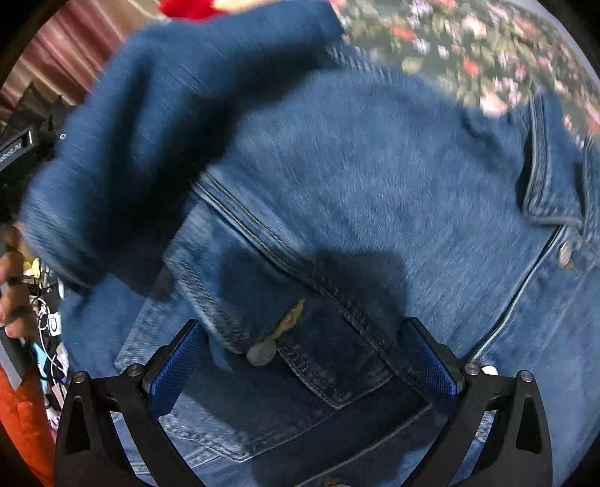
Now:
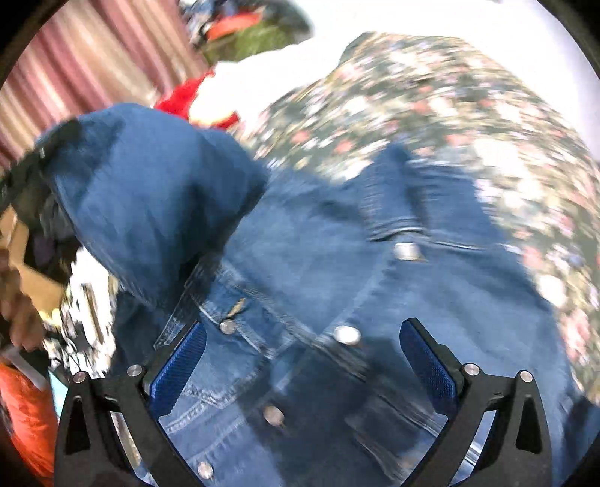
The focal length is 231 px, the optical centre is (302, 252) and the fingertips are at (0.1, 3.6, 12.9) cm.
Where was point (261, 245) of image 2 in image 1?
[356, 183]
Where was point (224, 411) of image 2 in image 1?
[241, 464]
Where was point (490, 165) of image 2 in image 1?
out of view
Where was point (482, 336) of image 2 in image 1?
out of view
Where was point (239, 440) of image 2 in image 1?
out of view
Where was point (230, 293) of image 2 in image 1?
[271, 279]
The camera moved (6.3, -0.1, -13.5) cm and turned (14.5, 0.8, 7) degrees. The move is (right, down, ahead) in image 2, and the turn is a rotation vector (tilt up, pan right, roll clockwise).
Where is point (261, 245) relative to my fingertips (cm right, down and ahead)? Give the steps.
Match in image 1: (356, 183)
Lens distortion: small
Without the rotation = (356, 183) rotated by (-14.5, -0.8, -7) degrees = (345, 238)
Shift in x = 345 − 261 = 84 px
Pixels from centre = 345 − 302 = 43 px
Depth = (focal length × move right − pixels from centre × move ahead) / shift = (231 × 6.3 − 43 × (-13.5)) / 84 = (1455.3 − (-580.5)) / 84 = 2035.8 / 84 = 24.2 cm
Right of the camera = (x − centre x) × depth / focal length = (261 − 302) × 24.2 / 231 = -4.3 cm
Down from the camera = (y − centre y) × depth / focal length = (245 − 252) × 24.2 / 231 = -0.7 cm
From the fingertips = (right, down, depth) − fingertips = (-4.3, -0.7, 24.2) − (0.1, 3.6, 12.9) = (-4.4, -4.3, 11.3) cm
Between the fingers? no
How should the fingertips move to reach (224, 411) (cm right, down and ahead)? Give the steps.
Match in image 1: (241, 464)
Lens distortion: too large to triangulate
Depth ≈ 19.3 cm
Right of the camera ≈ -8.4 cm
Down from the camera ≈ 17.1 cm
From the fingertips = (right, down, depth) − fingertips = (-8.4, 17.1, 19.3) − (0.1, 3.6, 12.9) = (-8.5, 13.5, 6.4) cm
Between the fingers? no
